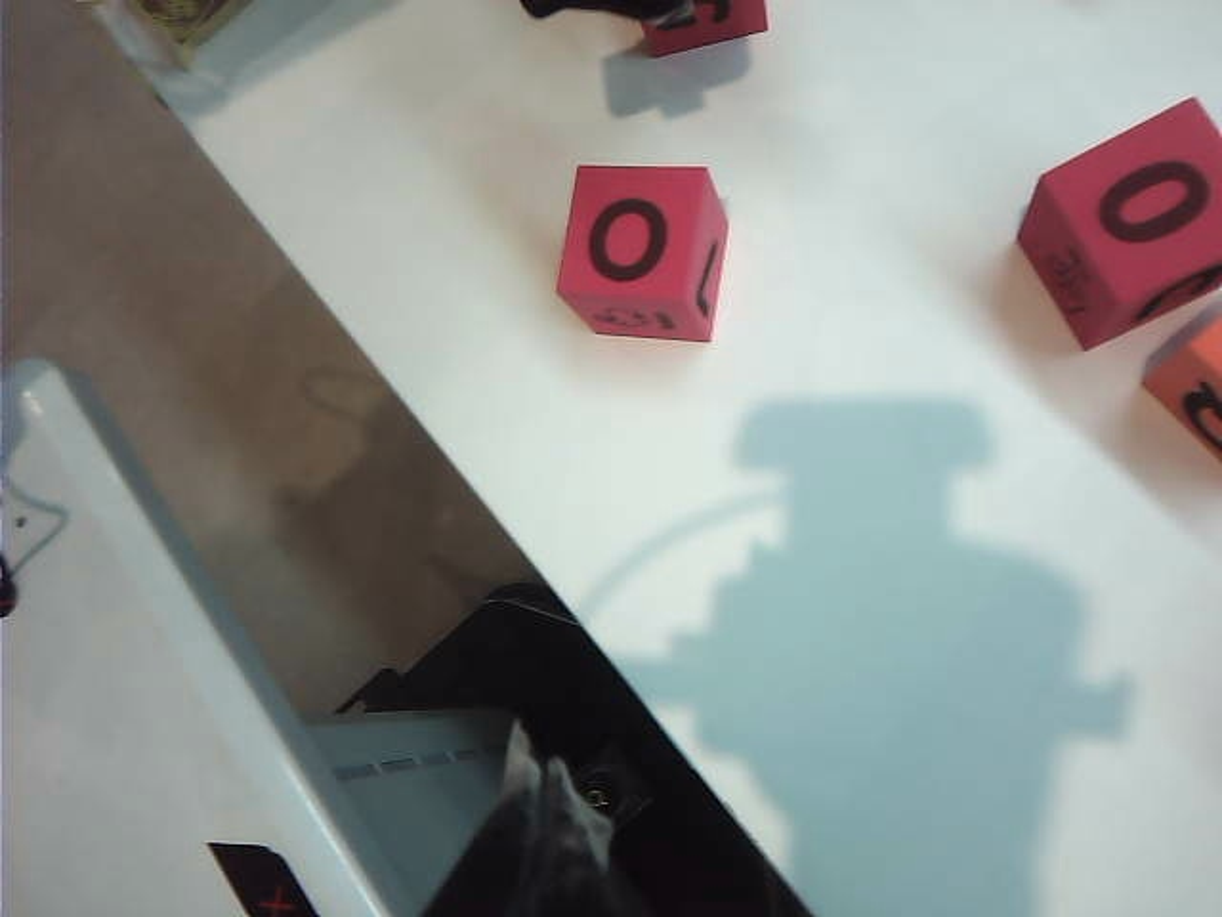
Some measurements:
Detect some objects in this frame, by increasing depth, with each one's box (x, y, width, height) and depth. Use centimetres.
1. red cube: [1018, 99, 204, 251]; 27.0 cm
2. red cube: [558, 166, 169, 176]; 31.3 cm

